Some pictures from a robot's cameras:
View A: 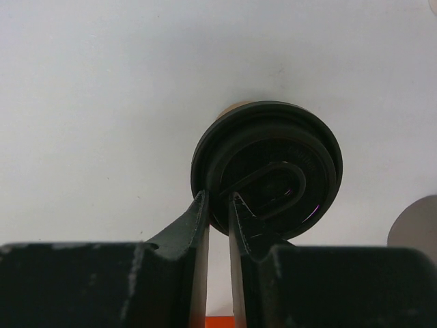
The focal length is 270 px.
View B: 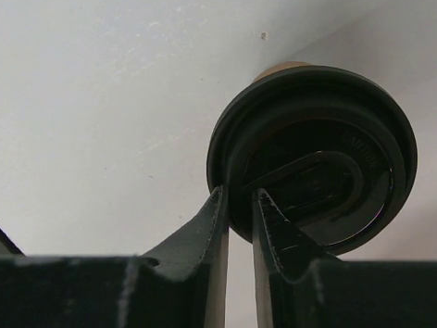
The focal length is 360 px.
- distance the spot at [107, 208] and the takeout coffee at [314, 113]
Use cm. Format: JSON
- {"value_cm": 20.1}
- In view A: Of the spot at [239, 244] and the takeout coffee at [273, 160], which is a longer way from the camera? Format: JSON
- {"value": "takeout coffee at [273, 160]"}
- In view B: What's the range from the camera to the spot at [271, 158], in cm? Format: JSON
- {"value_cm": 13.7}
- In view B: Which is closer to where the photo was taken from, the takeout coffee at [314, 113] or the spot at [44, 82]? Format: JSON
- {"value": "takeout coffee at [314, 113]"}
